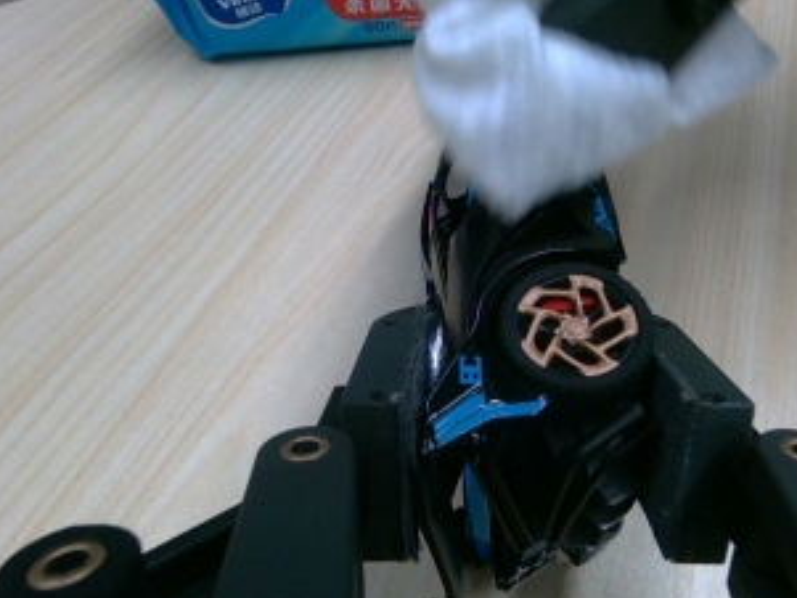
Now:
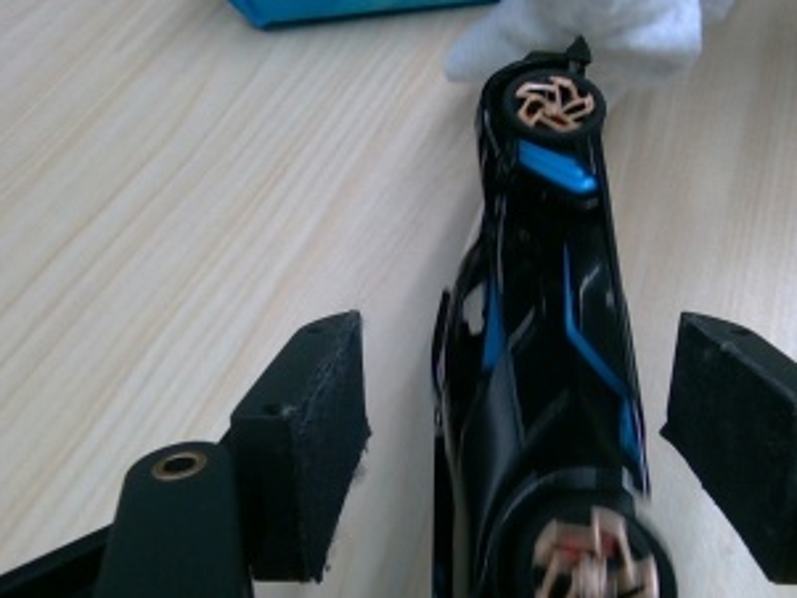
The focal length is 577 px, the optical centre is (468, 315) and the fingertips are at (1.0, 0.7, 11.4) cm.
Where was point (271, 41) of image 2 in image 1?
[218, 72]
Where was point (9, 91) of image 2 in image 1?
out of view
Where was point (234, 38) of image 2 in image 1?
[180, 69]
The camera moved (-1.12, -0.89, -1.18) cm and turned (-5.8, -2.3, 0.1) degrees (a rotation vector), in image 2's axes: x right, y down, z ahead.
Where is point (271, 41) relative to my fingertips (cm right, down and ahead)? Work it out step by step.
Same point in image 1: (218, 72)
Lens distortion: small
Corrected for the turn = (218, 72) rotated by (5.8, 2.3, -0.1) degrees = (233, 5)
Shift in x = 233 - 271 = -38 px
Pixels from centre = 233 - 468 = -235 px
Depth = (focal length × move right - pixels from centre × move ahead) / shift = (577 × (-1.12) - (-235) × (-1.18)) / (-38) = (-646.24 - 277.3) / (-38) = -923.54 / (-38) = 24.3 cm
Right of the camera ≈ -8.4 cm
Down from the camera ≈ -11.7 cm
Offset = (right, down, depth) - fingertips = (-8.4, -11.7, 24.3) - (1.0, 0.7, 11.4) = (-9.4, -12.4, 12.9) cm
Would closing now pinch that exact spot? no
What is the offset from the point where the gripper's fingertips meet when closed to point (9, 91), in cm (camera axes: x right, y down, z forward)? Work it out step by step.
Same point in image 1: out of view, so can't triangulate
Estimated depth ≈ 24.1 cm
Right of the camera ≈ -19.4 cm
Down from the camera ≈ -9.5 cm
Offset = (right, down, depth) - fingertips = (-19.4, -9.5, 24.1) - (1.0, 0.7, 11.4) = (-20.4, -10.2, 12.7) cm
Would closing now pinch that exact spot? no
